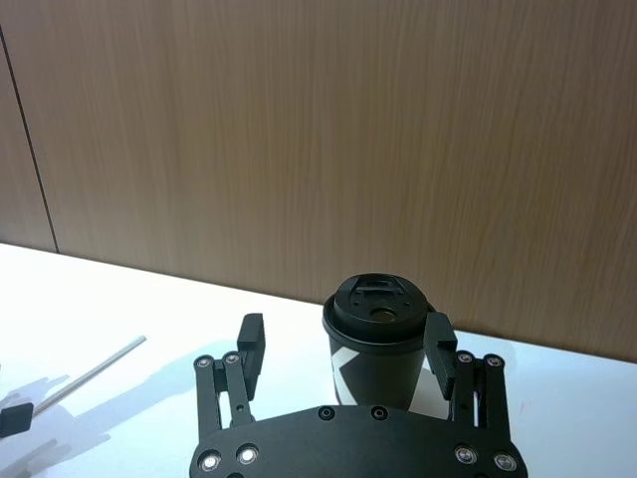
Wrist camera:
Q1. Tell me the distance from the viewpoint to the cup seen at 383,371.
A1. 28.2 cm

Q2. depth of the spot at pixel 47,434
A2. 31.7 cm

Q3. From where the camera sits, does the spot at pixel 347,115 lie nearer than the spot at pixel 109,126? (yes/no)
A3. Yes

Q4. depth of the spot at pixel 305,366
A4. 39.2 cm

Q5. How far is the spot at pixel 414,322 from me, looking through this camera?
A5. 27.7 cm

Q6. Estimate the camera's range to the spot at pixel 503,331.
A6. 43.7 cm

Q7. Please report the distance between the lens and the spot at pixel 476,338.
A7. 43.9 cm

Q8. Distance of the spot at pixel 503,331 relative to the cup seen at 383,371?
A8. 22.2 cm

